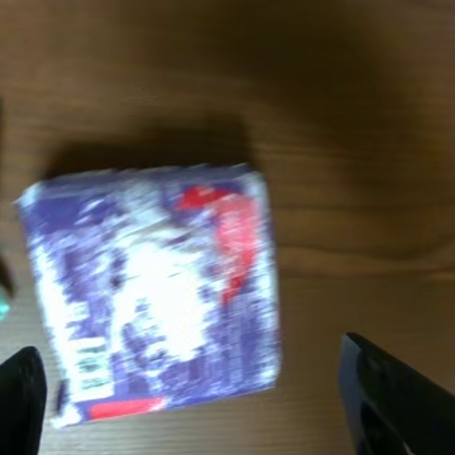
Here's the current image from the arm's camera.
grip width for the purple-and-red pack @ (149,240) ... 11.7 cm
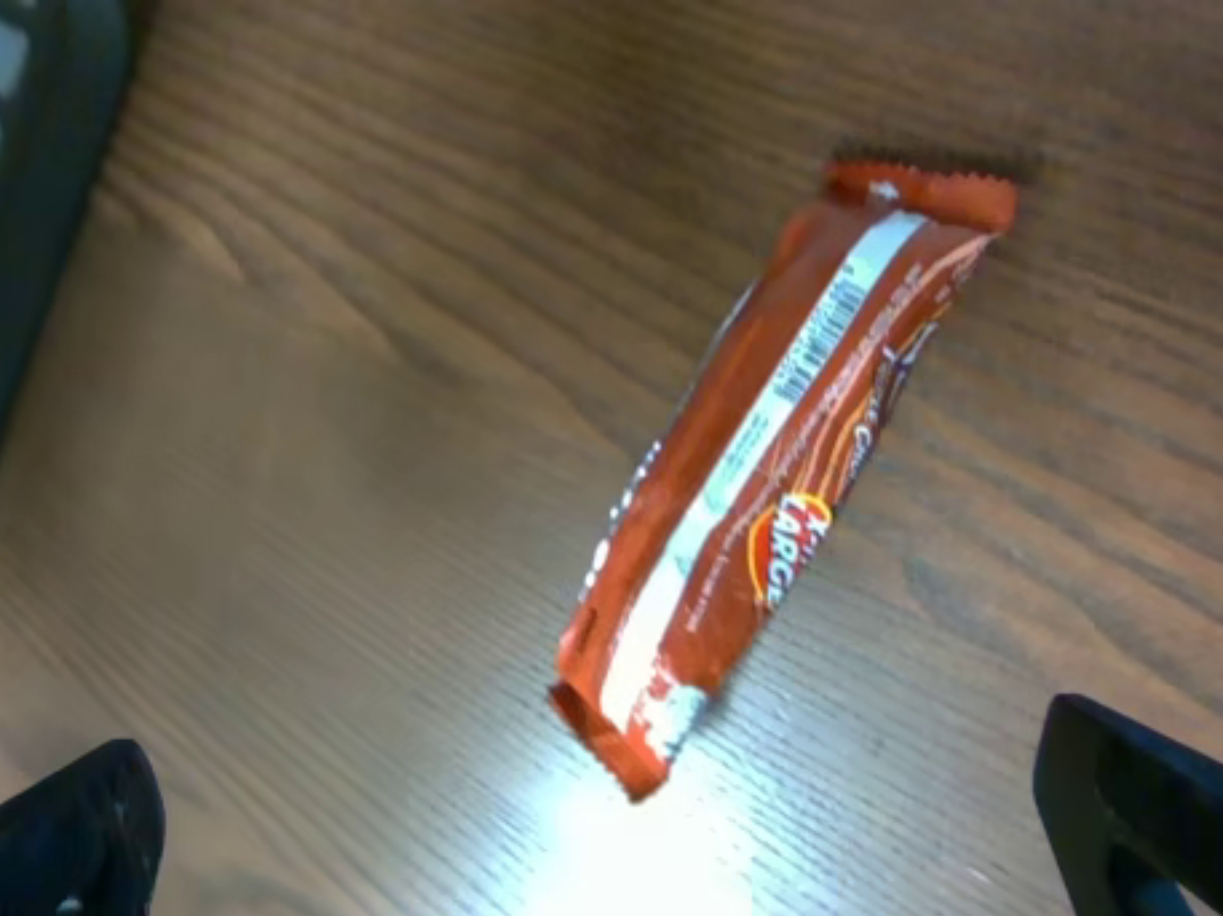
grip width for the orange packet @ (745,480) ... 4.9 cm
